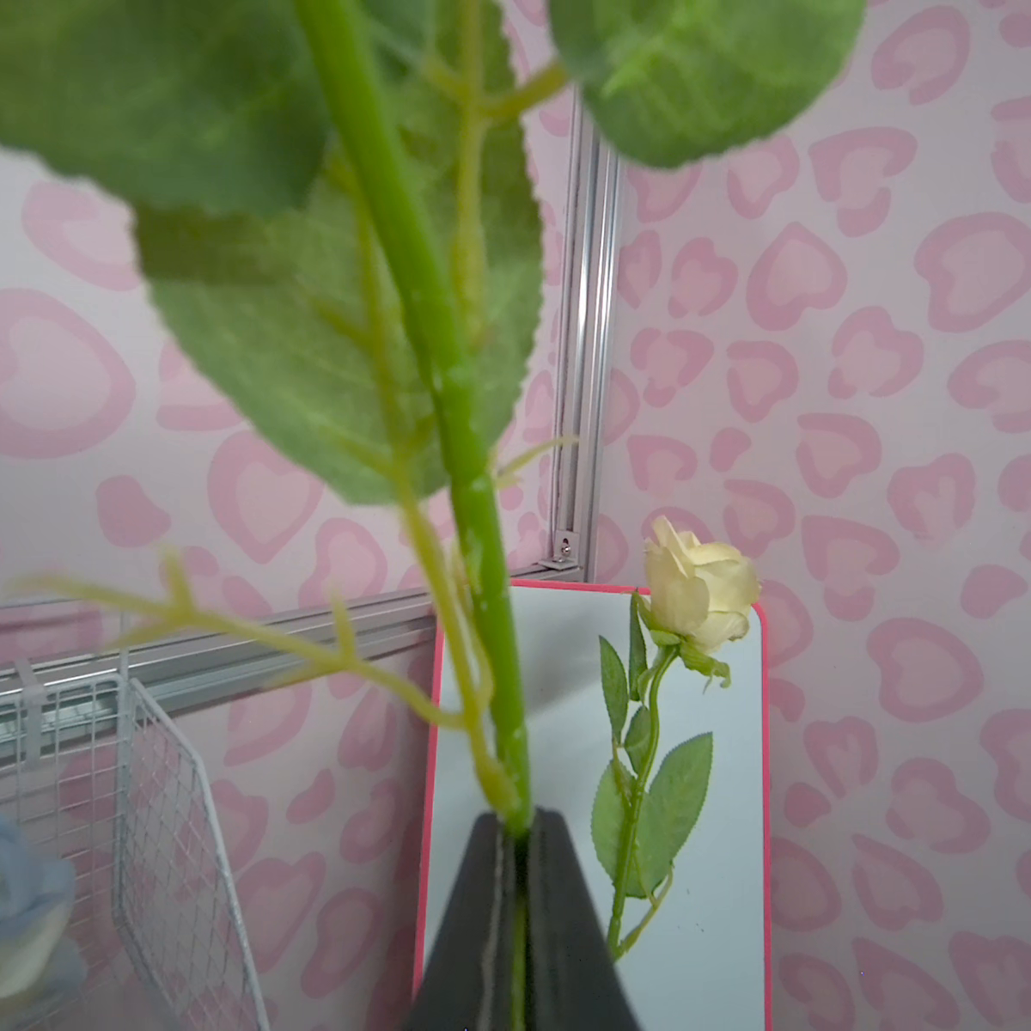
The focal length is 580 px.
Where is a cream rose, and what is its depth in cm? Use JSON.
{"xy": [701, 577], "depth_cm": 28.8}
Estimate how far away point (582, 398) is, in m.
0.551
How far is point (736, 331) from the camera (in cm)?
49.4
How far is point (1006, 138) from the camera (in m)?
0.378
